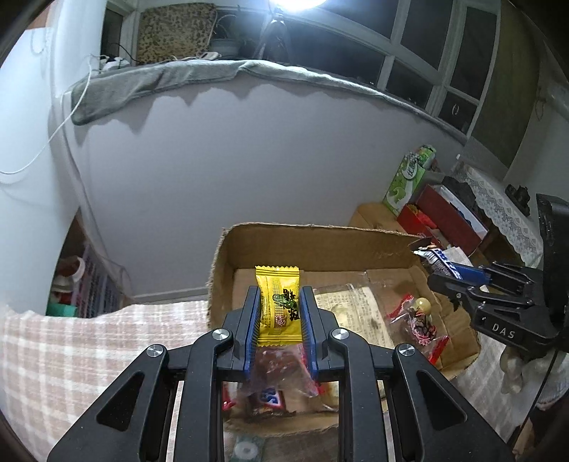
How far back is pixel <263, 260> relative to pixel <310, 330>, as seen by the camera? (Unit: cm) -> 14
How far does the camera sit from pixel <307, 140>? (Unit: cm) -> 56
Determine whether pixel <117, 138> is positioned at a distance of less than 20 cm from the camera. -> no
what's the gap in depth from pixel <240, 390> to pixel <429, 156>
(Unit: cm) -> 55
